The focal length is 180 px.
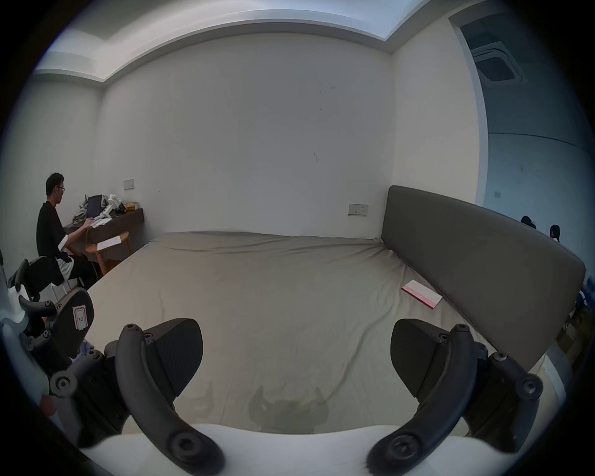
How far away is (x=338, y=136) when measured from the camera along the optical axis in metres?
1.190

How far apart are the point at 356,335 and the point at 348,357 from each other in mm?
106

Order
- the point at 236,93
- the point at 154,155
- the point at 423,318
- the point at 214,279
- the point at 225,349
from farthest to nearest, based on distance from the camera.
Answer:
the point at 154,155 → the point at 236,93 → the point at 214,279 → the point at 423,318 → the point at 225,349

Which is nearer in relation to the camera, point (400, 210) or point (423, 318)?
point (423, 318)

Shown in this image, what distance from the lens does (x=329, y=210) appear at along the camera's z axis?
55.08 inches

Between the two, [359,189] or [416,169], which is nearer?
[416,169]

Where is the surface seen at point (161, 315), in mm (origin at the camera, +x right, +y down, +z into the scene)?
(-552, 313, 527)

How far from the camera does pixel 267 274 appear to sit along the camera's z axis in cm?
90.3

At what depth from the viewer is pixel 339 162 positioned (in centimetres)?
126.5

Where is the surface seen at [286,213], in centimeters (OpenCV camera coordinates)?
(-9.0, -20.1, 138.7)

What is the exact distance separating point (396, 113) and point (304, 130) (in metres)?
0.843

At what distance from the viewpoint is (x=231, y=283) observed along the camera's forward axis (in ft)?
2.630

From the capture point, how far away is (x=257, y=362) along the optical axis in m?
0.439

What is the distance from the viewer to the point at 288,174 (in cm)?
127.9

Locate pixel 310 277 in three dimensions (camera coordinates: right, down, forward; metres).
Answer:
(0.068, 0.203, 0.907)

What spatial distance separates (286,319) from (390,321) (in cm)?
42.6

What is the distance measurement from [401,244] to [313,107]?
4.027ft

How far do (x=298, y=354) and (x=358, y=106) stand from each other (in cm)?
163.3

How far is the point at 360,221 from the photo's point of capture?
4.749 feet

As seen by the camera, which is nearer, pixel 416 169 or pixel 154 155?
pixel 416 169

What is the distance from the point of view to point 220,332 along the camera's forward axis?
528mm

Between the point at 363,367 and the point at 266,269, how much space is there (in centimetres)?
68.2

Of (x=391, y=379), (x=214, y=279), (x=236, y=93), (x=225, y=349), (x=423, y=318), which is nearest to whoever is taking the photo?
(x=391, y=379)
